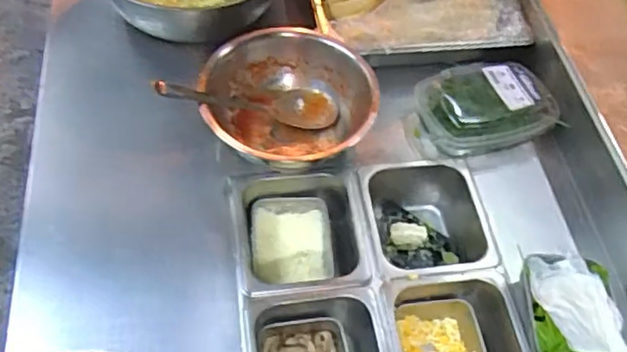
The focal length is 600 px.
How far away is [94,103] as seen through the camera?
85.7 cm

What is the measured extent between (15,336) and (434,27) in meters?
0.701

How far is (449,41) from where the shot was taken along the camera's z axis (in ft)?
2.982

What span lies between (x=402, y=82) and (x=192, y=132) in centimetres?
31.7

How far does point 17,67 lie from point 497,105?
63.71 inches

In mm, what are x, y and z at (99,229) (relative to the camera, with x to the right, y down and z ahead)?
(-291, 73, 811)

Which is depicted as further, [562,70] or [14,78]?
[14,78]

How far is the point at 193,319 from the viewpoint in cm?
72.2

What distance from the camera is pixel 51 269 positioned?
759 millimetres

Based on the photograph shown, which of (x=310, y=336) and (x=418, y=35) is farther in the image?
(x=418, y=35)

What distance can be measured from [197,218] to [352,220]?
21.3 centimetres

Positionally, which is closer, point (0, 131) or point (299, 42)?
point (299, 42)

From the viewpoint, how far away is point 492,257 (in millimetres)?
764

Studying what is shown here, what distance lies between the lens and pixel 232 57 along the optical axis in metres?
0.831

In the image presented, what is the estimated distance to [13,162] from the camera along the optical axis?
67.05 inches

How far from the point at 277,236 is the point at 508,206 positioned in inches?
12.76

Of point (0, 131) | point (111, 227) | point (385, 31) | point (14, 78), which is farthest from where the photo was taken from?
point (14, 78)

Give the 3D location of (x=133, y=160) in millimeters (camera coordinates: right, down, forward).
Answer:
(-256, -22, 850)

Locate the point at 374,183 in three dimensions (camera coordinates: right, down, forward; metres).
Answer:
(0.088, 0.011, 0.870)

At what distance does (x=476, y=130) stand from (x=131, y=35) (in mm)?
588

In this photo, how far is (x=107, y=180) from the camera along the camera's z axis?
0.841m

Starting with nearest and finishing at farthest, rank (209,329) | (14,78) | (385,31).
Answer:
(209,329) < (385,31) < (14,78)

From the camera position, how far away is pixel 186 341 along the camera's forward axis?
694mm
